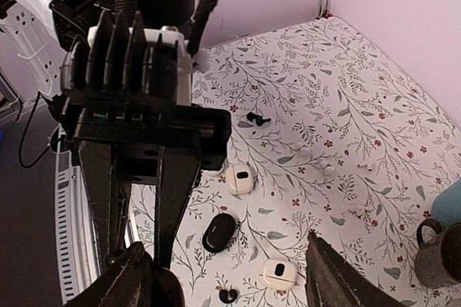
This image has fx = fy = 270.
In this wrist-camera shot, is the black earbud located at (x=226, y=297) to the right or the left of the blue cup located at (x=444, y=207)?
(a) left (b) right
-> a
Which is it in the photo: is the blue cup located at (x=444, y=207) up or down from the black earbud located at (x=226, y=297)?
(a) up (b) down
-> a
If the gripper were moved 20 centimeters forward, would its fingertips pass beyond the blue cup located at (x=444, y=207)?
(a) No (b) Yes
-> b
